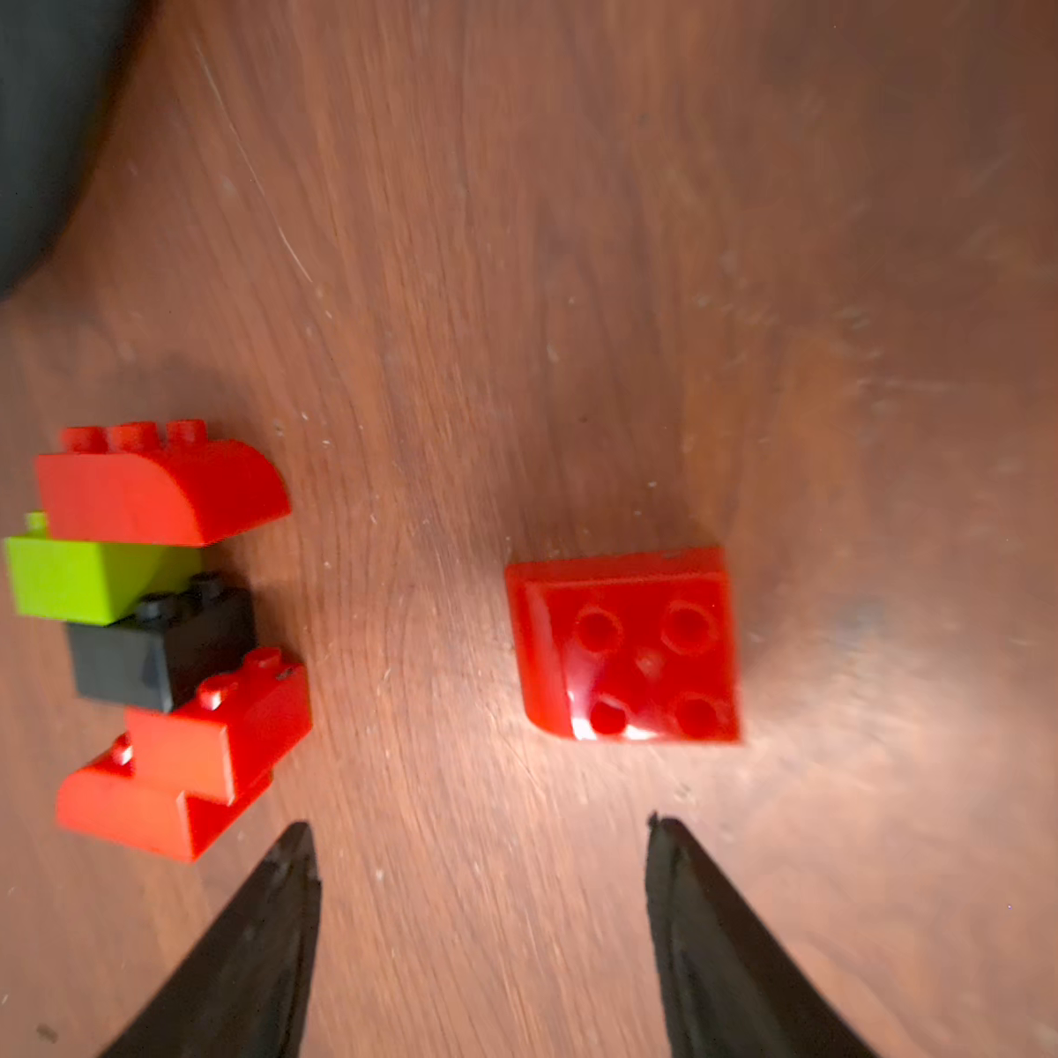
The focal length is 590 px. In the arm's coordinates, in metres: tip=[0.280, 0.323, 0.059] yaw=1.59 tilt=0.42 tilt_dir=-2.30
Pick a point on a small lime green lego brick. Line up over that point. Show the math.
Small lime green lego brick: pixel (80, 582)
Going straight down, the gripper lands at: (541, 746)
Error right in the picture ≈ -0.110 m
Error up in the picture ≈ 0.026 m
Picture right, in the arm's axes = (cos(yaw), sin(yaw)) = (cos(1.59), sin(1.59)) = (-0.019, 1.000)
Picture up, in the arm's axes = (-sin(yaw), cos(yaw)) = (-1.000, -0.019)
Move = error right · picture right + error up · picture up = -0.110 · (-0.019, 1.000) + 0.026 · (-1.000, -0.019) = (-0.024, -0.110) m
Target = tip + move = (0.280, 0.323) + (-0.024, -0.110) = (0.256, 0.213) m
Length of the move = √((-0.024)² + (-0.110)²) = 0.113 m
Lined up before moving (within 0.02 m)? 0.113 ≥ 0.02, so no
